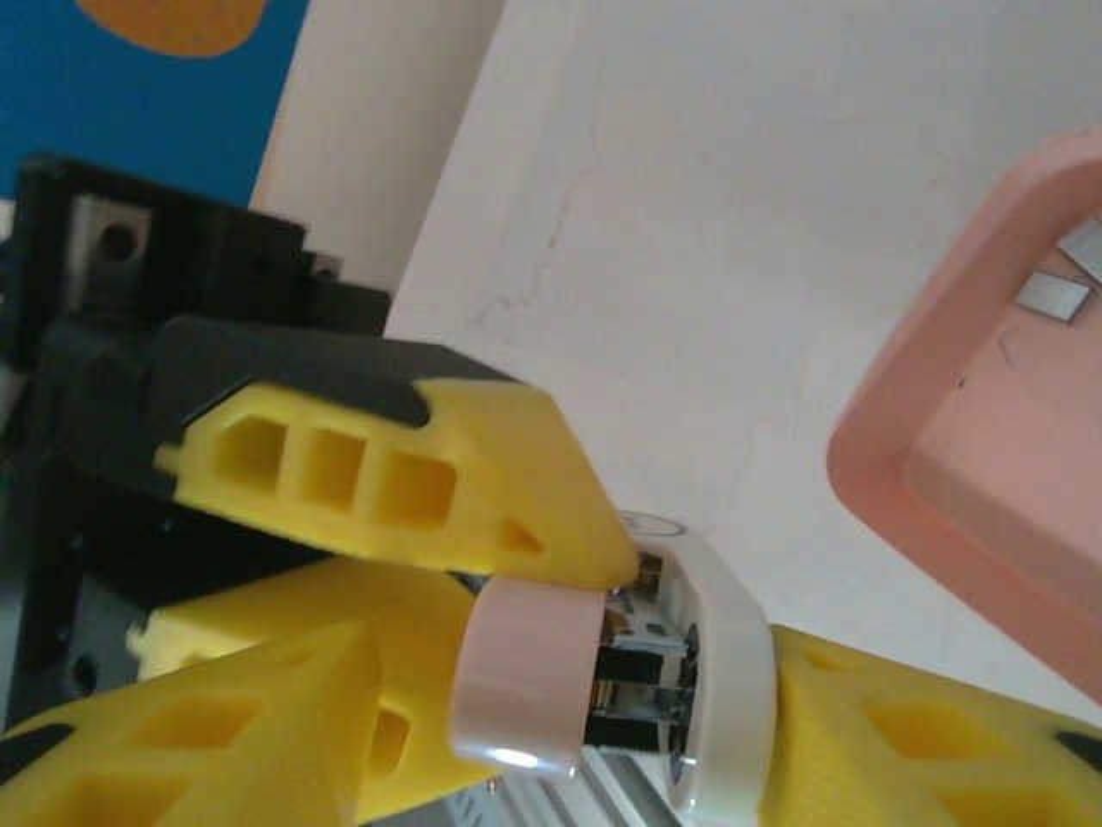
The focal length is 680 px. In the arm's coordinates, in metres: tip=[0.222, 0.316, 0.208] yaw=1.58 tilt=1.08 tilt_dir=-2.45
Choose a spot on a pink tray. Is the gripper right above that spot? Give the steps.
Pink tray: pixel (870, 457)
Where the gripper would land: (1019, 636)
Offset right in the image ≈ -0.029 m
Offset up in the image ≈ 0.060 m
Image right, in the arm's axes = (cos(yaw), sin(yaw)) = (cos(1.58), sin(1.58)) = (-0.009, 1.000)
Image up, in the arm's axes = (-sin(yaw), cos(yaw)) = (-1.000, -0.009)
Move = offset right · image right + offset up · image up = -0.029 · (-0.009, 1.000) + 0.060 · (-1.000, -0.009) = (-0.060, -0.030) m
Goal = tip + move = (0.222, 0.316) + (-0.060, -0.030) = (0.162, 0.286) m
Length of the move = √((-0.060)² + (-0.030)²) = 0.067 m
Lined up (within 0.02 m)? 0.067 ≥ 0.02, so no
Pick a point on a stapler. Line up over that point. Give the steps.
Stapler: pixel (569, 681)
Where the gripper would land: (1019, 636)
Offset right in the image ≈ 0.014 m (measured in the arm's xy plane; from this camera angle, the point appears left of the landing spot)
Offset up in the image ≈ -0.002 m
Image right, in the arm's axes = (cos(yaw), sin(yaw)) = (cos(1.58), sin(1.58)) = (-0.009, 1.000)
Image up, in the arm's axes = (-sin(yaw), cos(yaw)) = (-1.000, -0.009)
Move = offset right · image right + offset up · image up = 0.014 · (-0.009, 1.000) + (-0.002) · (-1.000, -0.009) = (0.002, 0.014) m
Goal = tip + move = (0.222, 0.316) + (0.002, 0.014) = (0.224, 0.330) m
Length of the move = √(0.002² + 0.014²) = 0.014 m
Lined up before the move (within 0.02 m)? 0.014 < 0.02, so yes
